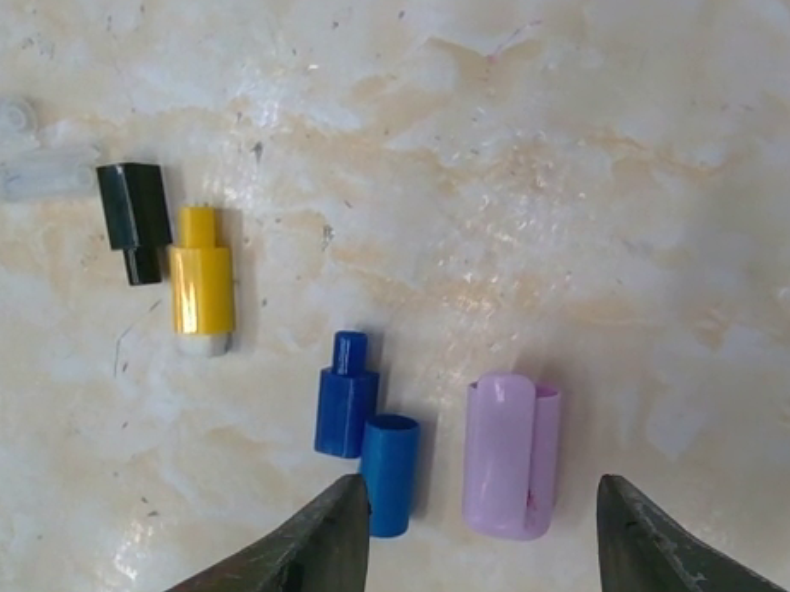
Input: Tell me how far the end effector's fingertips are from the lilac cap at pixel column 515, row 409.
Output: 3.7 cm
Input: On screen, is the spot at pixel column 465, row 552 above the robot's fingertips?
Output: No
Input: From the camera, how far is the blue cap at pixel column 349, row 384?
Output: 19.6 cm
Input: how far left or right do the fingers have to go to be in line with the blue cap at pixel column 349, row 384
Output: Left by 3.7 cm
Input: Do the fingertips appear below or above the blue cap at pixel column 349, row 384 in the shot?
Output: Below
